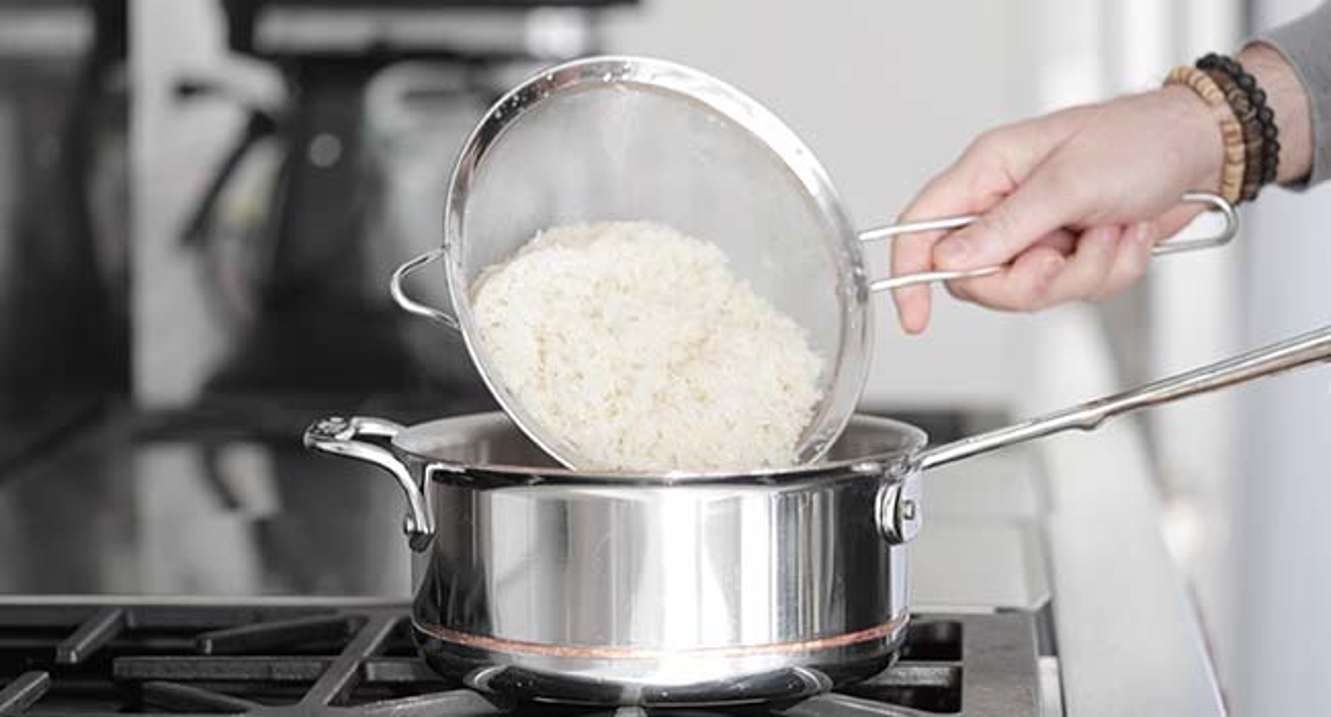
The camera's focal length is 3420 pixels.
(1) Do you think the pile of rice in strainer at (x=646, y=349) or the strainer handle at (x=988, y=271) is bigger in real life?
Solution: the strainer handle
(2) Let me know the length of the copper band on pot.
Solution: 0.6 feet
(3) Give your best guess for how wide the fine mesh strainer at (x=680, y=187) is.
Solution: 0.6 feet
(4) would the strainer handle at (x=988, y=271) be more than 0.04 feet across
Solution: yep
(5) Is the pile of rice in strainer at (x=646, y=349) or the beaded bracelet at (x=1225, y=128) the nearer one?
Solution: the pile of rice in strainer
